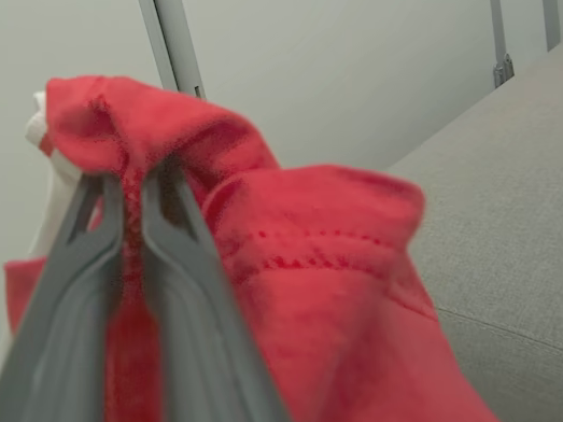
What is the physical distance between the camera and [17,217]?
61.5 cm

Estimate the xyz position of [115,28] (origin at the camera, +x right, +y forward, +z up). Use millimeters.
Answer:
(-221, 674, 249)

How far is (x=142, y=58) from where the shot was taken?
719 mm

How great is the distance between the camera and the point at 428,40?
126.5 centimetres

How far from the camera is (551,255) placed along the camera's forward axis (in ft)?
1.747

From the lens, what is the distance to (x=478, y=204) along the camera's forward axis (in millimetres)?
622

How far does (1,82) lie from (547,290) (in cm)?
58.4

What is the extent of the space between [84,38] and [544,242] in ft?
1.808

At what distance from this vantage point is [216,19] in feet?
2.613

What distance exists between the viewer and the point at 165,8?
2.401 ft

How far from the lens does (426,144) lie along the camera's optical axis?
2.757 feet

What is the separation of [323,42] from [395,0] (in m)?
0.252

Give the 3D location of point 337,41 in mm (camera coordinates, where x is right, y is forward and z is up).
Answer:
(108, 1026, 324)

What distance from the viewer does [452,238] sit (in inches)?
23.17

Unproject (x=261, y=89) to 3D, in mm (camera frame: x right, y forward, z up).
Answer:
(-32, 899, 205)

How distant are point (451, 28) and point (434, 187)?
0.808 metres
